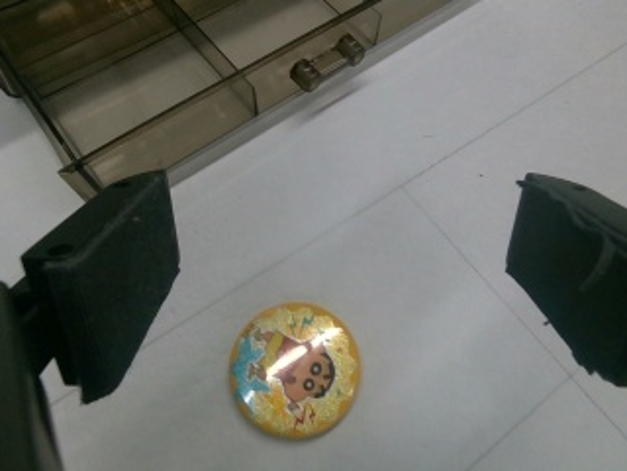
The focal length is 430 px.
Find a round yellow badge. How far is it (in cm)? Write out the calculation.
Position in the image: (296, 366)
Opposite edges: (249, 324), (342, 417)
Size in the image = sqrt((342 - 249)^2 + (417 - 324)^2) = 132 px
Real size ≈ 4.3 cm
Distance from the camera = focal length * real size / size in the image = 430 * 4.3 / 132 = 14.0 cm
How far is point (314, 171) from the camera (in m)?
0.18
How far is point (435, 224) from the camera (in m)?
0.17
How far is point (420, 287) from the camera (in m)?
0.16
